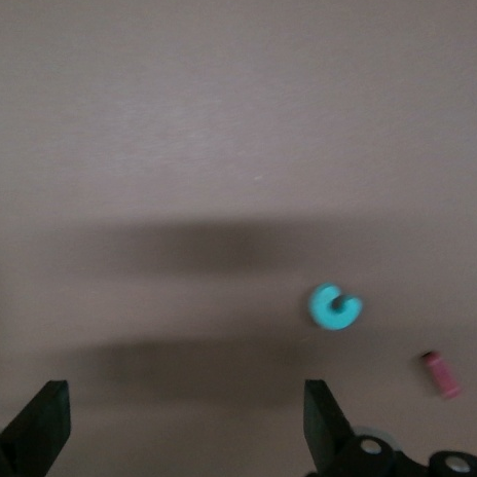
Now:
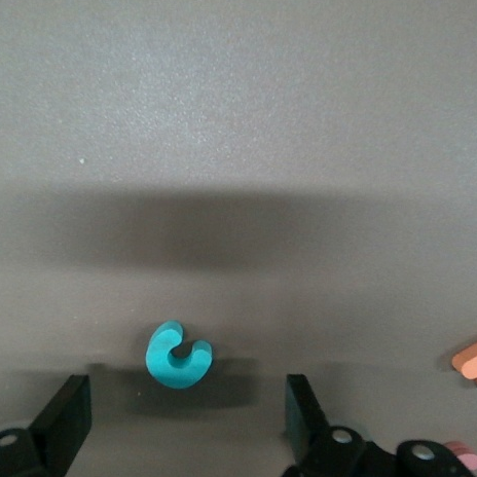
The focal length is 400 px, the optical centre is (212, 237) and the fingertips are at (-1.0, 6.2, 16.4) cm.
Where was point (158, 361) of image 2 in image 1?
[321, 310]
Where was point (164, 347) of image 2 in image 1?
[325, 300]
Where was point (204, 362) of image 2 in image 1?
[354, 309]
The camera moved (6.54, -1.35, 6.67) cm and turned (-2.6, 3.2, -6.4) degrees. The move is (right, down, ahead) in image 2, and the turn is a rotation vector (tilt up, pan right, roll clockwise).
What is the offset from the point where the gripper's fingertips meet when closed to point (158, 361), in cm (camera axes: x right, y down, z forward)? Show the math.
Match in image 1: (321, 310)
Lens distortion: small
Without the rotation = (321, 310) rotated by (2.6, -3.2, 6.4) degrees = (289, 301)
Disparity in x = 289 - 158 = 131 px
Pixels from centre = 289 - 212 = 77 px
Depth = (focal length * move right - pixels from centre * move ahead) / disparity = (400 * 6.54 - 77 * 6.67) / 131 = (2616 - 513.59) / 131 = 2102.41 / 131 = 16.0 cm
Right of the camera = (x - centre x) * depth / focal length = (158 - 212) * 16.0 / 400 = -2.2 cm
Down from the camera = (y - centre y) * depth / focal length = (361 - 237) * 16.0 / 400 = 5.0 cm
From the fingertips = (right, down, depth) - fingertips = (-2.2, 5.0, 16.0) - (-1.0, 6.2, 16.4) = (-1.2, -1.2, -0.4) cm
Is that point where the fingertips would close? maybe
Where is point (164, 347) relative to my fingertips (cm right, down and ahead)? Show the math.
Match in image 1: (325, 300)
Lens distortion: small
Without the rotation = (325, 300) rotated by (2.6, -3.2, 6.4) degrees = (294, 292)
Disparity in x = 294 - 164 = 130 px
Pixels from centre = 294 - 212 = 82 px
Depth = (focal length * move right - pixels from centre * move ahead) / disparity = (400 * 6.54 - 82 * 6.67) / 130 = (2616 - 546.94) / 130 = 2069.06 / 130 = 15.9 cm
Right of the camera = (x - centre x) * depth / focal length = (164 - 212) * 15.9 / 400 = -1.9 cm
Down from the camera = (y - centre y) * depth / focal length = (347 - 237) * 15.9 / 400 = 4.4 cm
From the fingertips = (right, down, depth) - fingertips = (-1.9, 4.4, 15.9) - (-1.0, 6.2, 16.4) = (-0.9, -1.8, -0.5) cm
Is that point where the fingertips would close? no
